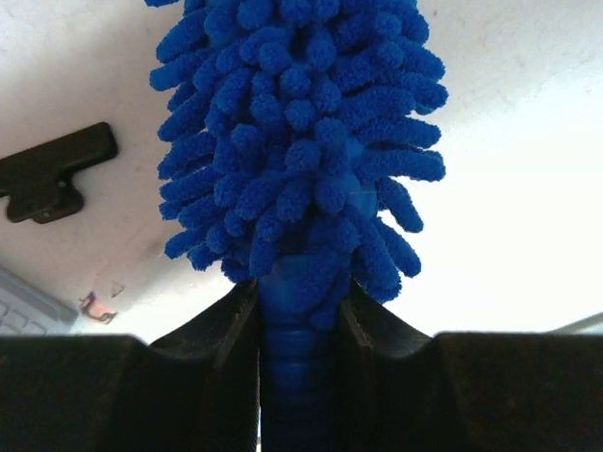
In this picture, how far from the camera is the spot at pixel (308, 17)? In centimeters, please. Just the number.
10.3

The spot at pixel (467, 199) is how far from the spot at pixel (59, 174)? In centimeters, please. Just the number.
24.2

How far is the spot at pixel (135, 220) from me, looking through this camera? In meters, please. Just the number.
0.232

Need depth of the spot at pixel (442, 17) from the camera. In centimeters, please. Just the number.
21.0

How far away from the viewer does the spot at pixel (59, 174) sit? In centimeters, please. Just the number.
21.9

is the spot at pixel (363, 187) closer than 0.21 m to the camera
yes

